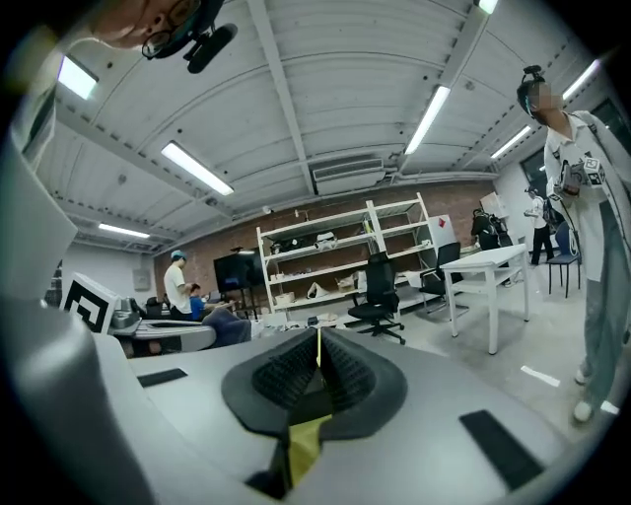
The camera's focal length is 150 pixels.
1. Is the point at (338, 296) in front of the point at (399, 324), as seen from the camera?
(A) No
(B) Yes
A
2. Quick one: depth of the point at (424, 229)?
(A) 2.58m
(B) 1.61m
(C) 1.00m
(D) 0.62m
A
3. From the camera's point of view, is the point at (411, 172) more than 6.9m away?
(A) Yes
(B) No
B
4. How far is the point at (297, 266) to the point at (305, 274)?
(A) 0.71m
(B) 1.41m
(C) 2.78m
A
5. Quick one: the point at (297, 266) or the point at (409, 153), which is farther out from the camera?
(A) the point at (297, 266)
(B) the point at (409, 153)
A
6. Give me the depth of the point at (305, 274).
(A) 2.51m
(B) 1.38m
A
